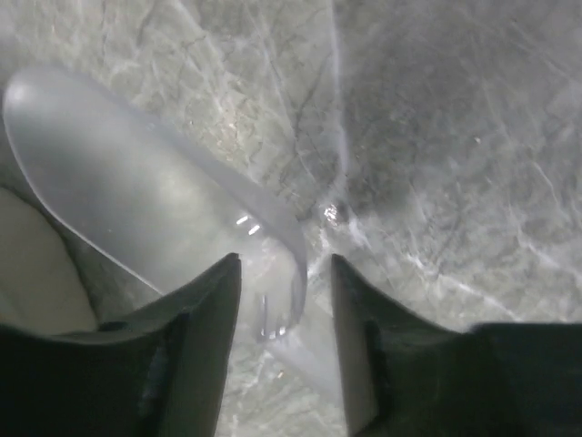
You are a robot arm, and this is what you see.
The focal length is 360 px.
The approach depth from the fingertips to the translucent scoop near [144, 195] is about 3.8 centimetres.
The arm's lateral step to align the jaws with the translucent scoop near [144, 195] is 7.0 centimetres left.
